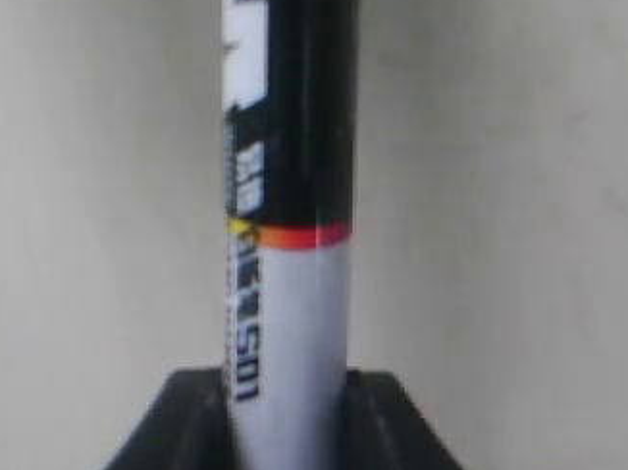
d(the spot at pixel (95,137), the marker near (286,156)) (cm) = 8.1
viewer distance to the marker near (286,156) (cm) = 9.0
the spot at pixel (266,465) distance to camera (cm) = 10.0
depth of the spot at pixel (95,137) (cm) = 16.3
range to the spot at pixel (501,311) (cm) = 13.9
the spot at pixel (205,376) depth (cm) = 11.3
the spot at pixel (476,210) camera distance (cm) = 13.5
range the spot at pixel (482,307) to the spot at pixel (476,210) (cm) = 1.5
